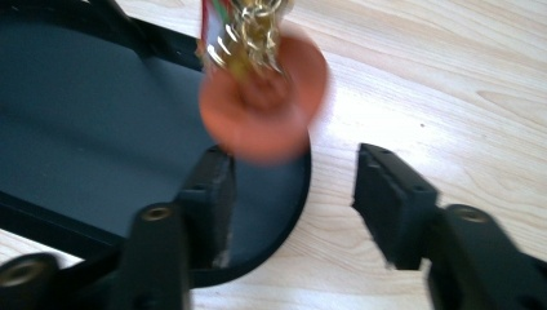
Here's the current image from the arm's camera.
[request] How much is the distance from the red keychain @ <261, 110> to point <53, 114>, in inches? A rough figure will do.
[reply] Around 8 inches, point to point.
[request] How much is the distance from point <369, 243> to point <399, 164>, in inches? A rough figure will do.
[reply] Around 5 inches, point to point.
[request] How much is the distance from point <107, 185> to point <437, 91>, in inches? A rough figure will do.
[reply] Around 10 inches, point to point.
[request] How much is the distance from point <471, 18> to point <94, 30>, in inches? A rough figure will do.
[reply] Around 12 inches, point to point.
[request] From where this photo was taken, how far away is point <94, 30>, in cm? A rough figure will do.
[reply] 21 centimetres.
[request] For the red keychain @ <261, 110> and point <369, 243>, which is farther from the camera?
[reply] Point <369, 243> is more distant.
